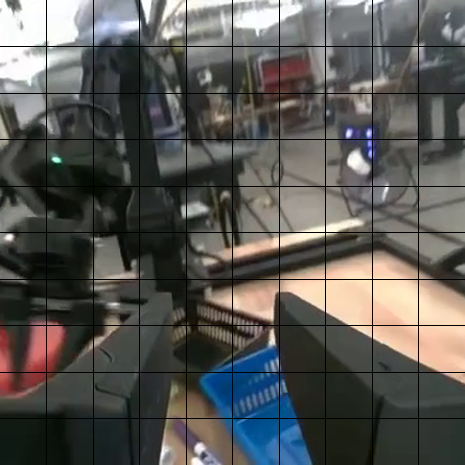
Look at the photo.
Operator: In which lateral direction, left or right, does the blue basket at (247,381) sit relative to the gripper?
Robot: Should be right.
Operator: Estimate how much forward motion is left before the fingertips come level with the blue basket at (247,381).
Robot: Still 9.5 inches.
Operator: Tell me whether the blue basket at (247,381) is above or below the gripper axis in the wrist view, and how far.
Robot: 8.8 inches down in the wrist view.
